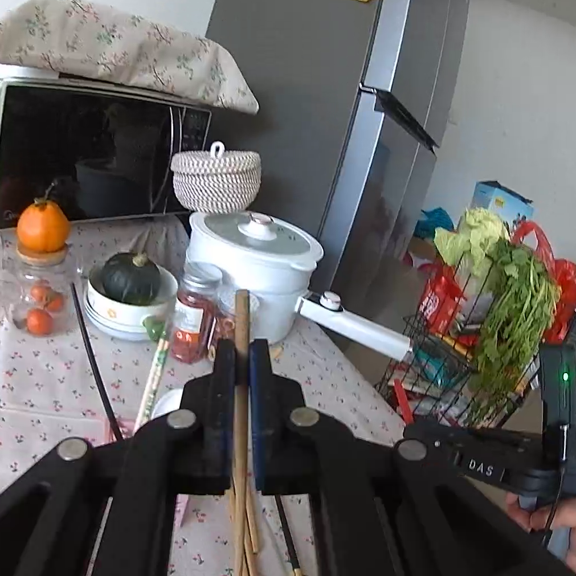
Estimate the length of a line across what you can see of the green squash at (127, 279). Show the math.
Physical size ≈ 9.9 cm
Edges: (98, 279), (160, 279)
Size in pixels = 160 − 98 = 62 px
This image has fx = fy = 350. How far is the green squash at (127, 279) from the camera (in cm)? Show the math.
Distance from the camera = focal length × physical size / size in pixels = 350 × 9.9 / 62 = 55.9 cm
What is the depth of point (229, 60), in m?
0.65
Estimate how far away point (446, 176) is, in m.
2.50
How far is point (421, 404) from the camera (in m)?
0.59
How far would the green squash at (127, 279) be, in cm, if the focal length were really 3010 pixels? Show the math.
Distance from the camera = focal length × physical size / size in pixels = 3010 × 9.9 / 62 = 480.6 cm
